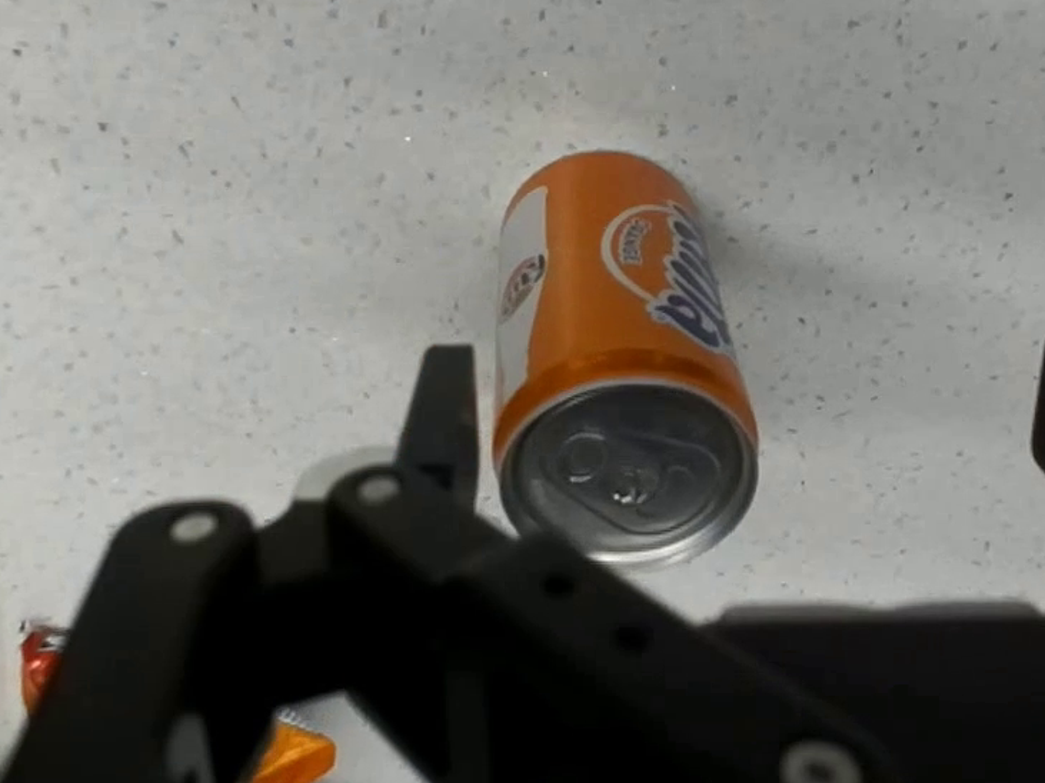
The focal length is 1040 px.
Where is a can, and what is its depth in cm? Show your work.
Position in the image: (623, 413)
Edges: (498, 359), (735, 359)
Size in the image = 735 - 498 = 237 px
True size ≈ 5.1 cm
Depth = focal length × true size / size in the image = 1040 × 5.1 / 237 = 22.4 cm
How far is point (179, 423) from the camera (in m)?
0.337
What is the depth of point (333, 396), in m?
0.333
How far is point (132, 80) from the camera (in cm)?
27.6
